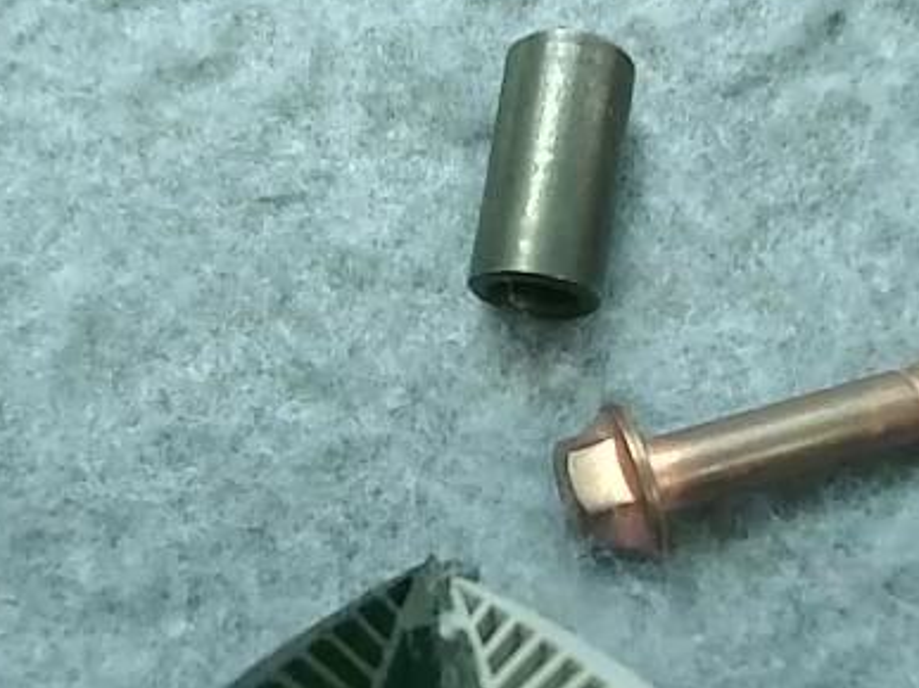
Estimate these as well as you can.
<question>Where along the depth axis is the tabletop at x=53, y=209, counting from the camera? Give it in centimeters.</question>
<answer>~15.4 centimeters</answer>
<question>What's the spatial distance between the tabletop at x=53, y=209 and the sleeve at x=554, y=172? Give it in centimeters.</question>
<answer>~7.3 centimeters</answer>
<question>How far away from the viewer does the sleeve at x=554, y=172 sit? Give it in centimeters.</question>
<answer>~13.6 centimeters</answer>
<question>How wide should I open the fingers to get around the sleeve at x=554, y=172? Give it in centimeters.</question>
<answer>~1.7 centimeters</answer>
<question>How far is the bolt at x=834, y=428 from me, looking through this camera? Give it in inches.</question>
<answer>~5.2 inches</answer>
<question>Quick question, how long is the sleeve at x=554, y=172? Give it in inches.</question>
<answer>~1.4 inches</answer>
